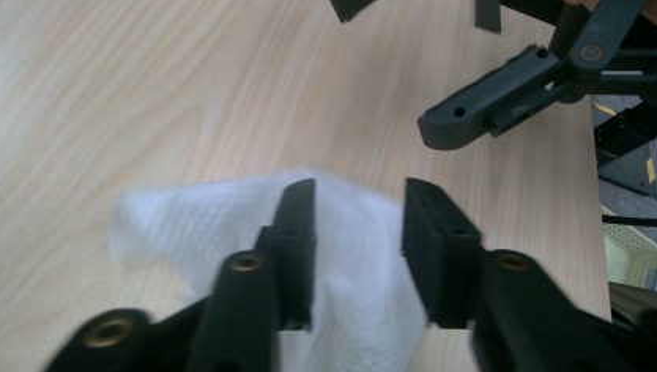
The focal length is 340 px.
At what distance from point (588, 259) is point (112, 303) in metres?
0.24

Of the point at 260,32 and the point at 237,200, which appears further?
the point at 260,32

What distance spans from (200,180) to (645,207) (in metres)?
1.60

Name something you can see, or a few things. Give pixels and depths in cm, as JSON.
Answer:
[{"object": "tissue", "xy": [230, 226], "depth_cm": 15.4}]

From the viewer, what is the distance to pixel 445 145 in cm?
11.3

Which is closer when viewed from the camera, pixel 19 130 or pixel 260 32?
pixel 19 130

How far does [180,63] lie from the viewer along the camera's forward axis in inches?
7.50

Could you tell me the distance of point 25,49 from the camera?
0.17 metres

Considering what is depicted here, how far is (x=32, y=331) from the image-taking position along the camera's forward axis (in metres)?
0.13

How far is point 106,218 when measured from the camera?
14.9cm

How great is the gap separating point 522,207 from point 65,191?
233mm

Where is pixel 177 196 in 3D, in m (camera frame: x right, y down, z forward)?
(-0.070, 0.005, 0.158)

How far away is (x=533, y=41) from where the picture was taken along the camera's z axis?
0.865ft

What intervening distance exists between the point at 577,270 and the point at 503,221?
47mm

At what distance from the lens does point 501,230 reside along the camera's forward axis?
0.19 metres

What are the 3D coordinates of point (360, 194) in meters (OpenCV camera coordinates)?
(0.016, 0.005, 0.178)

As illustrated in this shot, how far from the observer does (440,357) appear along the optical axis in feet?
0.50

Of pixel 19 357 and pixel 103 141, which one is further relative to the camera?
pixel 103 141
